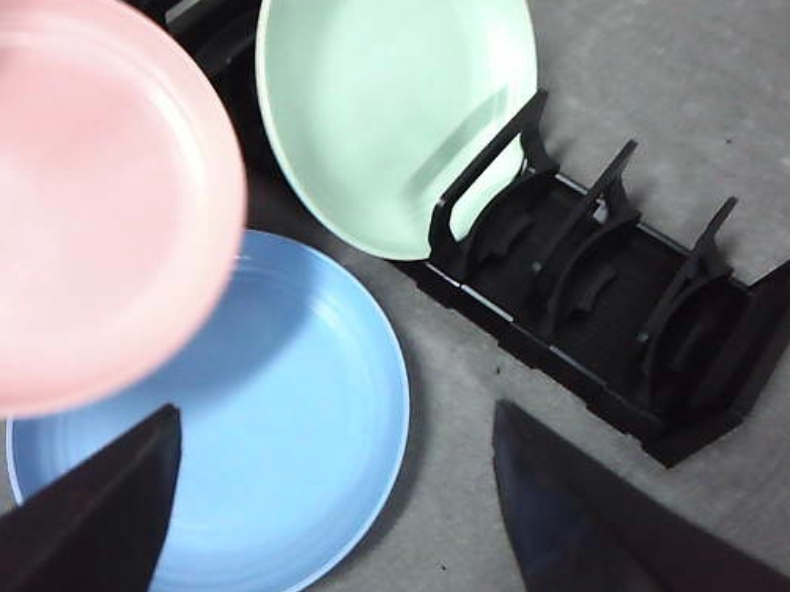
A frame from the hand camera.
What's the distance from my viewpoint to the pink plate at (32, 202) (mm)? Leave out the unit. 316
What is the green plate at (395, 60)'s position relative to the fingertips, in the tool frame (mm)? right 35, then up 29, then forward 315
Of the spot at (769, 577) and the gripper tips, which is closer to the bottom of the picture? the spot at (769, 577)
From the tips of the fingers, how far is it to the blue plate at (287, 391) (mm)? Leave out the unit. 261
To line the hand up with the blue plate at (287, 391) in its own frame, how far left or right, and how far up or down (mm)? left 25, then down 133
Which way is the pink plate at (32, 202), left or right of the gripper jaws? left
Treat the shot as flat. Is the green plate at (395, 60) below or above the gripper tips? above
